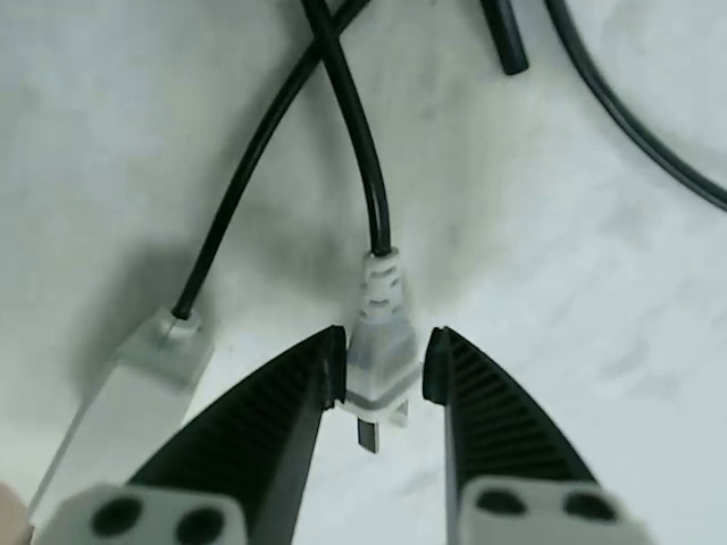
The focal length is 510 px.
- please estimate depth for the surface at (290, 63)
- 4.2 in
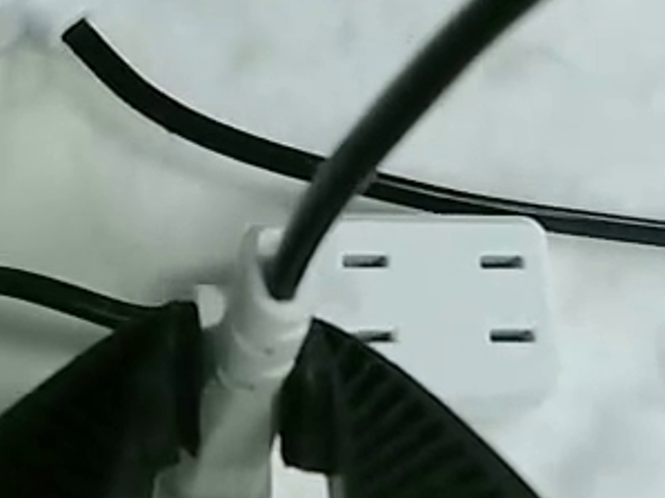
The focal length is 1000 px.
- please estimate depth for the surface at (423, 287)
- 6.2 in
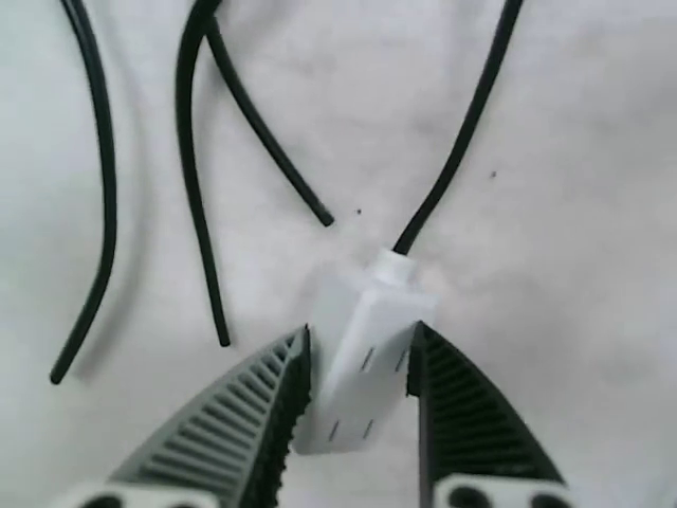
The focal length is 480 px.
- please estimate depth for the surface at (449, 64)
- 4.5 in
